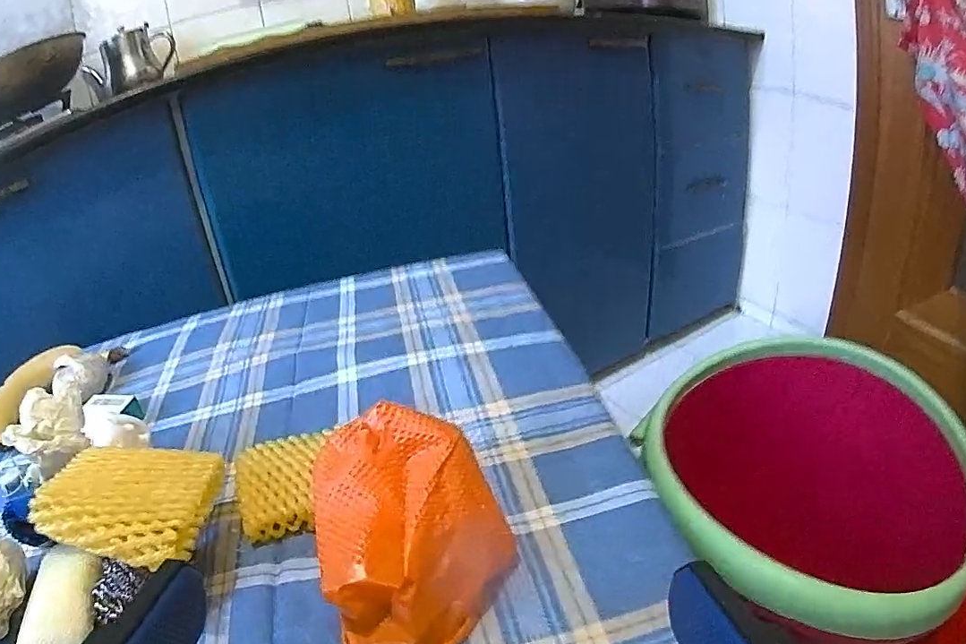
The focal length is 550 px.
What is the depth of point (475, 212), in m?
0.851
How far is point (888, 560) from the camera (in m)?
0.316
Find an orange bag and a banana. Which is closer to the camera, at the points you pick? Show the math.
Orange bag: pixel (413, 534), depth ≈ 20.0 cm
Banana: pixel (35, 373), depth ≈ 41.1 cm
Depths: 20.0 < 41.1
Closer: orange bag
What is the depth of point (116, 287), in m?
0.628
